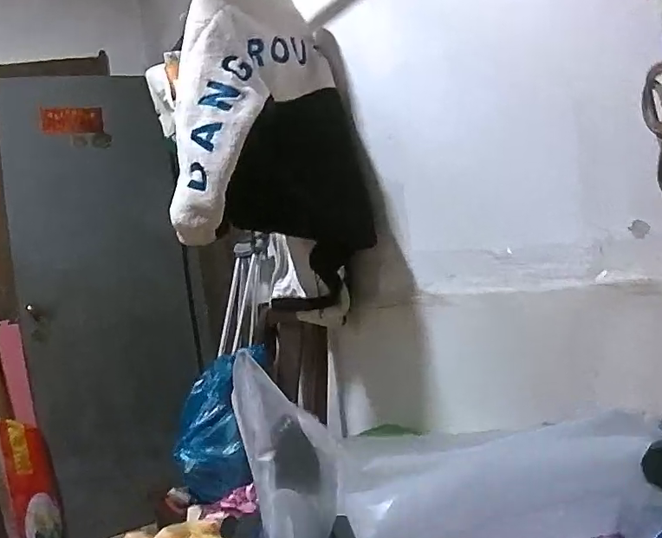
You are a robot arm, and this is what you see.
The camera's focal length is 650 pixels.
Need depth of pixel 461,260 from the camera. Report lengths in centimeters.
about 123.5 centimeters
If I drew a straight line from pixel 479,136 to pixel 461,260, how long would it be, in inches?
about 9.6 inches
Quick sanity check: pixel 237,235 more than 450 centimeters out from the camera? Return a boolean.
false
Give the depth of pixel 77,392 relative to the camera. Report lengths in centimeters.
about 241.2 centimeters
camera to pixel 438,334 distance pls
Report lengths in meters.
about 1.316 meters
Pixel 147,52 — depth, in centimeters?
about 283.7 centimeters
